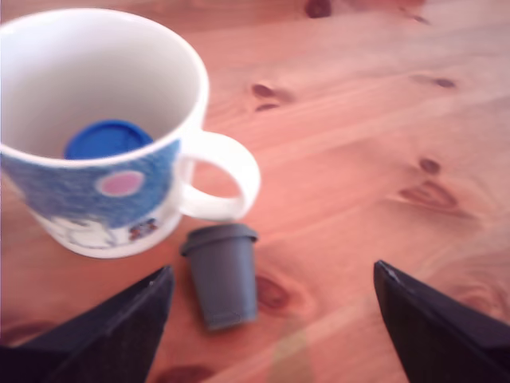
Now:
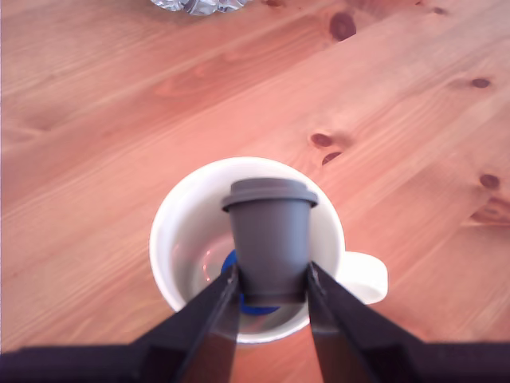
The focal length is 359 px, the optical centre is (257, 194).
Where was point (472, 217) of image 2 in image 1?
[400, 193]
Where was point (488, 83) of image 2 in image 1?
[452, 85]
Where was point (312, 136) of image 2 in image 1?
[253, 86]
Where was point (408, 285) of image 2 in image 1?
[307, 238]
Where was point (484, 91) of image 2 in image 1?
[446, 90]
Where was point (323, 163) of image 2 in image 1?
[256, 111]
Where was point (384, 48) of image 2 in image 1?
[354, 34]
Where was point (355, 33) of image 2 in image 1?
[329, 15]
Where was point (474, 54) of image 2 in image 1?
[445, 59]
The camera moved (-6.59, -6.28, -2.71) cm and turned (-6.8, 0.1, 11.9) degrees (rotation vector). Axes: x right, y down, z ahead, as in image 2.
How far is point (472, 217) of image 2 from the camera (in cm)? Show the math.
Same point in image 1: (400, 193)
Lens distortion: small
With the camera's turn undone = (400, 193) rotated by (6.8, -0.1, -11.9) degrees = (393, 121)
Shift in y = 121 - 217 = -96 px
Pixels from centre = 121 - 194 = -73 px
Depth = (focal length × move down - pixels from centre × move ahead) / shift = (359 × (-6.28) - (-73) × (-2.71)) / (-96) = (-2254.52 - 197.83) / (-96) = -2452.35 / (-96) = 25.5 cm
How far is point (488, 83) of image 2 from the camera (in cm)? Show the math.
Same point in image 1: (452, 85)
Lens distortion: small
With the camera's turn undone = (452, 85) rotated by (6.8, -0.1, -11.9) degrees = (429, -4)
Shift in y = -4 - 83 = -87 px
Pixels from centre = -4 - 194 = -198 px
Depth = (focal length × move down - pixels from centre × move ahead) / shift = (359 × (-6.28) - (-198) × (-2.71)) / (-87) = (-2254.52 - 536.58) / (-87) = -2791.1 / (-87) = 32.1 cm
